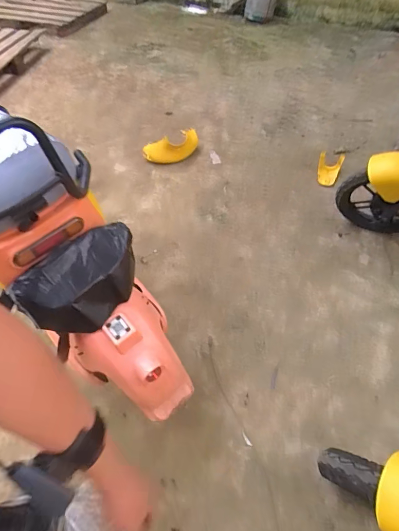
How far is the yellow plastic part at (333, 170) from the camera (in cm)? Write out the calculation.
Opposite edges: (324, 152), (325, 187)
Physical size ≈ 17.5 cm
Apparent size = sqrt((325 - 324)^2 + (187 - 152)^2) = 35 px
Focal length ≈ 350 px
Distance = focal length * physical size / apparent size = 350 * 17.5 / 35 = 175.0 cm
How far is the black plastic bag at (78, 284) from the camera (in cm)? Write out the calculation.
Opposite edges: (19, 311), (127, 227)
Physical size ≈ 28.4 cm
Apparent size = sqrt((127 - 19)^2 + (311 - 227)^2) = 137 px
Distance = focal length * physical size / apparent size = 350 * 28.4 / 137 = 72.6 cm
